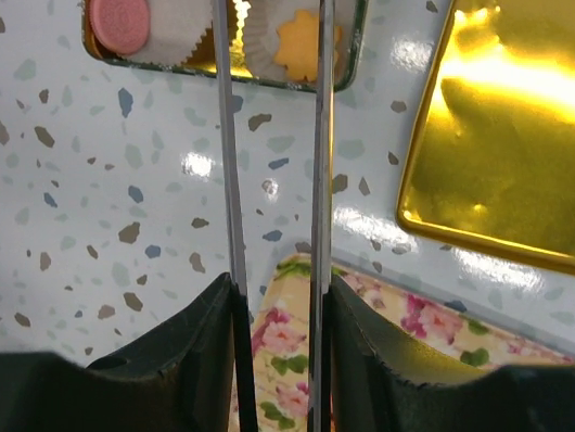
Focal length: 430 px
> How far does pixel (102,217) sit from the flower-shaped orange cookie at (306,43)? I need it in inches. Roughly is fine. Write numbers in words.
Nine inches.
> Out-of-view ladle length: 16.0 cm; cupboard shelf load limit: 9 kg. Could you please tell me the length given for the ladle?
16.0 cm
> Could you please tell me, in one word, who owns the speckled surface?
Unknown
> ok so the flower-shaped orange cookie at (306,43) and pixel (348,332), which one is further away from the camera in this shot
The flower-shaped orange cookie at (306,43).
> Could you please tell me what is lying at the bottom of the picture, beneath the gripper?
It is a cloth with a pink floral pattern.
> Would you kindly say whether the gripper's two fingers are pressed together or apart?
Apart, with a gap
